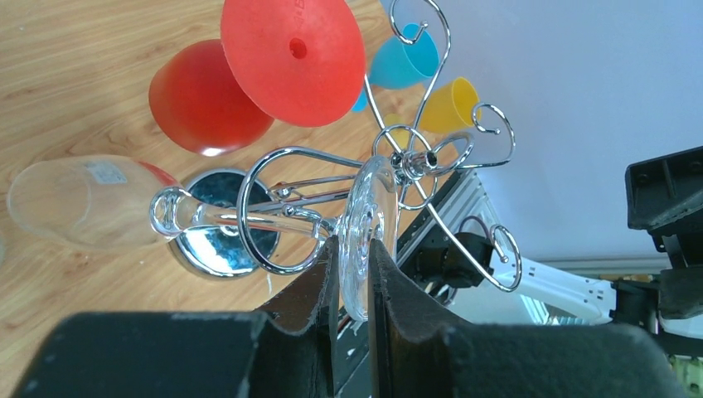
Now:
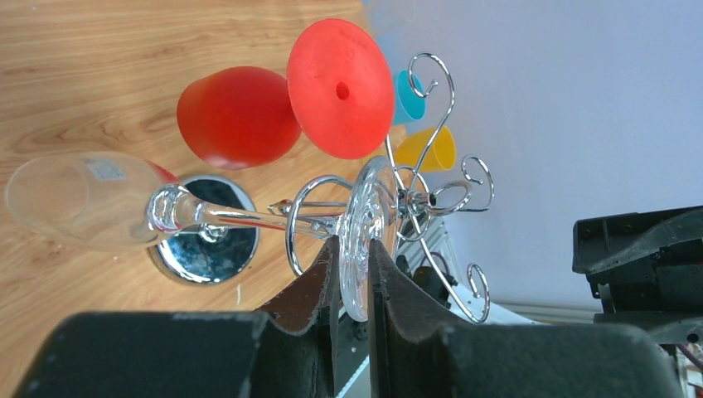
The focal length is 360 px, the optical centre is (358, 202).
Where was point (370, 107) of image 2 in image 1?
[335, 62]
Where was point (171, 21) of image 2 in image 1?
[158, 17]
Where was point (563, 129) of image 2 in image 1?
[602, 60]
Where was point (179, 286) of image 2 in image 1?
[208, 282]
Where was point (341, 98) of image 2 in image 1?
[298, 56]
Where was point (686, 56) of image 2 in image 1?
out of view
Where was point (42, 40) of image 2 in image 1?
[35, 59]
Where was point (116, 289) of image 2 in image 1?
[147, 292]
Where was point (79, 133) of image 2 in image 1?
[86, 146]
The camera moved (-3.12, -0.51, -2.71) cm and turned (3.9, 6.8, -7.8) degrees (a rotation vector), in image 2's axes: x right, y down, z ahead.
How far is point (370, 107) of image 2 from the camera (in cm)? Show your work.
In image 1: (335, 62)
Lens distortion: small
Without the rotation = (335, 62) rotated by (-3.9, -6.8, 7.8) degrees = (310, 83)
Shift in x = 310 - 370 = -60 px
Pixels from centre = 310 - 358 = -48 px
Depth = (focal length * move right - pixels from centre * move ahead) / shift = (360 * (-3.12) - (-48) * (-2.71)) / (-60) = (-1123.2 - 130.08) / (-60) = -1253.28 / (-60) = 20.9 cm
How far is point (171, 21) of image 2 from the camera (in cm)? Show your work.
In image 1: (158, 17)
Lens distortion: small
Without the rotation = (158, 17) rotated by (-3.9, -6.8, 7.8) degrees = (134, 6)
Shift in x = 134 - 171 = -37 px
Pixels from centre = 134 - 358 = -224 px
Depth = (focal length * move right - pixels from centre * move ahead) / shift = (360 * (-3.12) - (-224) * (-2.71)) / (-37) = (-1123.2 - 607.04) / (-37) = -1730.24 / (-37) = 46.8 cm
